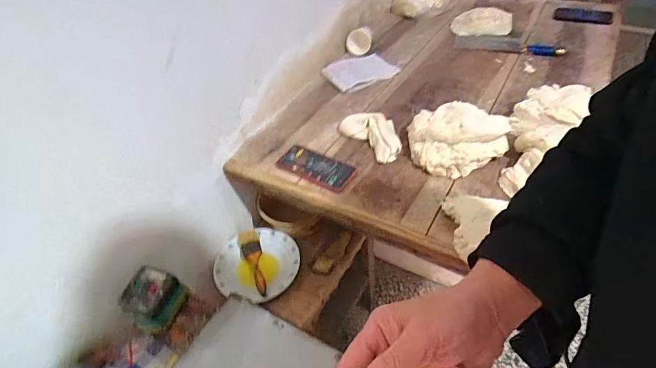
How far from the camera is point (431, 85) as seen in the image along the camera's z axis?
1076 millimetres

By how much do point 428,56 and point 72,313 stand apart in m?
1.071

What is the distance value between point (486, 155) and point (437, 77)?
0.377 m

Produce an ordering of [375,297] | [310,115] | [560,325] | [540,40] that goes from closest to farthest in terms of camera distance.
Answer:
[560,325] → [310,115] → [540,40] → [375,297]

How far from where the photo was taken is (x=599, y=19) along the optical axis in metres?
1.316

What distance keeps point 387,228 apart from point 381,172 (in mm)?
148

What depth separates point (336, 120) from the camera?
99.2 cm

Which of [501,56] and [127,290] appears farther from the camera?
[501,56]

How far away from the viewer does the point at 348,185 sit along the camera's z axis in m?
0.821

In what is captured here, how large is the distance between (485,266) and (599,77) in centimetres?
103.3

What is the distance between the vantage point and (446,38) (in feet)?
4.039

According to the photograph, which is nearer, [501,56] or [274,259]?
[274,259]

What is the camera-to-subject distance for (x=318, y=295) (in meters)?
0.938

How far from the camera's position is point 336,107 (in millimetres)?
1020

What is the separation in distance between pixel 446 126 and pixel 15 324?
2.789ft

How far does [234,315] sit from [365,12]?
3.200 feet

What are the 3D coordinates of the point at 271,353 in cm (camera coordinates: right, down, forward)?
(-10.1, 30.2, 71.0)

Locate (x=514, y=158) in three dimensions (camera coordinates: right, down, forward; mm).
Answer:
(392, -53, 837)

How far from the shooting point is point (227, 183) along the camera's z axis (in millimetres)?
950

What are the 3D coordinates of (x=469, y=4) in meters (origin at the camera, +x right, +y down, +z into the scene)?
(0.521, -0.663, 1.472)

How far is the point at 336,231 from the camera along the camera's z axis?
3.389ft

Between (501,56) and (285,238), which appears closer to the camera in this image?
(285,238)

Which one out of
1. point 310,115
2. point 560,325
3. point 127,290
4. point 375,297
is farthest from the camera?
point 375,297
